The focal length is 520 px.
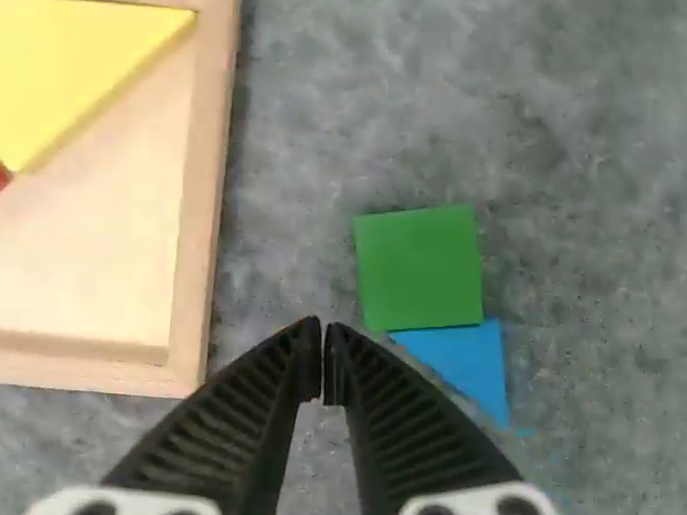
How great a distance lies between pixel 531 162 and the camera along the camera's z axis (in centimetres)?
16.3

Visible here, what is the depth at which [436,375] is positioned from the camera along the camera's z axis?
167mm

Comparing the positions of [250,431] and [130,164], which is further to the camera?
[130,164]

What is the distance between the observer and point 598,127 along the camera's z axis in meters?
0.163

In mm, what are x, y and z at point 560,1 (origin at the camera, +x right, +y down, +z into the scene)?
(68, -80, 160)

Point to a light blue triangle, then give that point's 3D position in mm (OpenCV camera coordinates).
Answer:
[466, 363], at (37, 32, 157)

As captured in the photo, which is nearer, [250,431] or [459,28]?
[250,431]

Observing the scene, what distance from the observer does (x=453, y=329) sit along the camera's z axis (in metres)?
0.156

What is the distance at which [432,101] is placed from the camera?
16.2 centimetres

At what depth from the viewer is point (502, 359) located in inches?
6.18

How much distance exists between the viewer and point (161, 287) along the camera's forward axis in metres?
0.161

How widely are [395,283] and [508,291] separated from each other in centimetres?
4.0

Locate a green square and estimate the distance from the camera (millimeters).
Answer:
[420,266], 154 millimeters

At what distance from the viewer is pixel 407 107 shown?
0.162m

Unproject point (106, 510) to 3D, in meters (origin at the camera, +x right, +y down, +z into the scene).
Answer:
(-0.032, 0.035, 0.072)

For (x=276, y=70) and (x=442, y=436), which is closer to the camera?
(x=442, y=436)

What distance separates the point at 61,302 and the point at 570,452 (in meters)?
0.170

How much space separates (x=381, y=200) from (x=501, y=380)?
2.64 inches

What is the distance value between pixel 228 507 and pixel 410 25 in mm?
141
